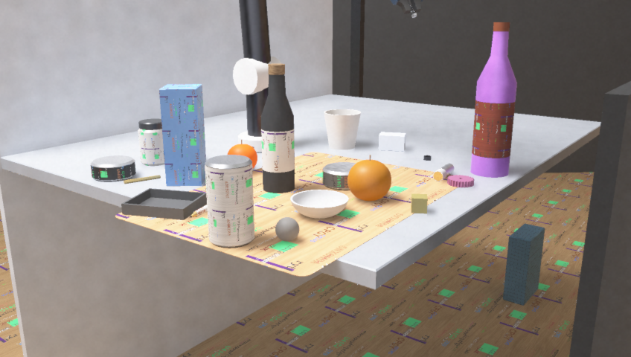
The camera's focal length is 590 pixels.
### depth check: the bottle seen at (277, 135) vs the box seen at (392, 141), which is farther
I'd go with the box.

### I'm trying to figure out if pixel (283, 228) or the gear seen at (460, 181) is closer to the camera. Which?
Pixel (283, 228) is in front.

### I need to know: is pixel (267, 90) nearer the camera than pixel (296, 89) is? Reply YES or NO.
YES.

